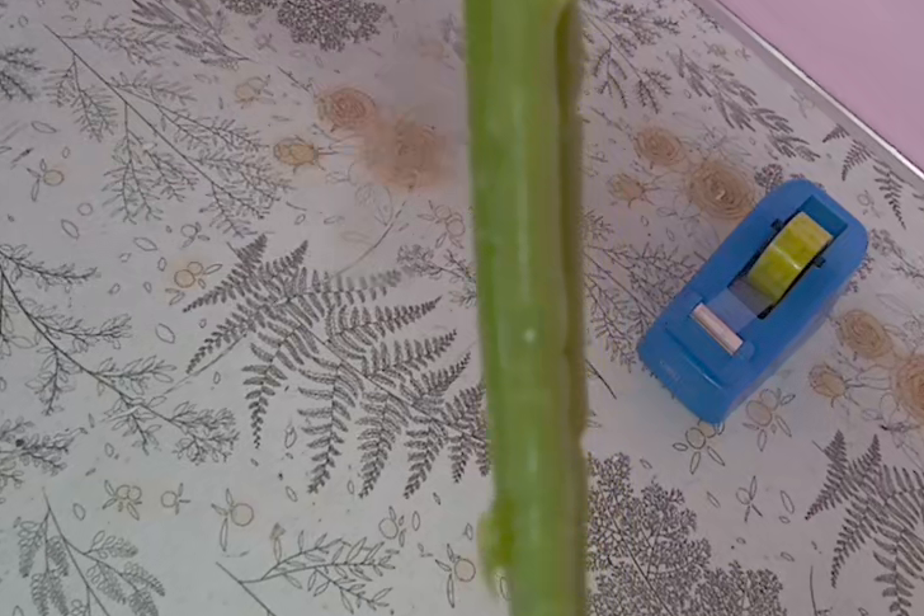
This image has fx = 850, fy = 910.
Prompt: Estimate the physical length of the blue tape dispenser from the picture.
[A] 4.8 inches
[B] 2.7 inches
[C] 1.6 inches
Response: A

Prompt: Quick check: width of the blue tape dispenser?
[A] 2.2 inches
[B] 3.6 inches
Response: A

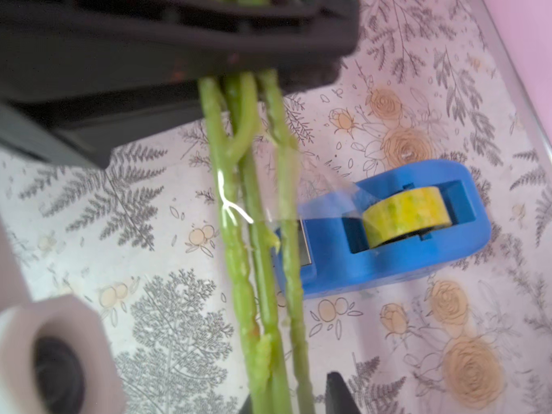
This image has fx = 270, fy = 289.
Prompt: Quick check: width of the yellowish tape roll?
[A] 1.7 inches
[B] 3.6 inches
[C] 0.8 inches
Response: C

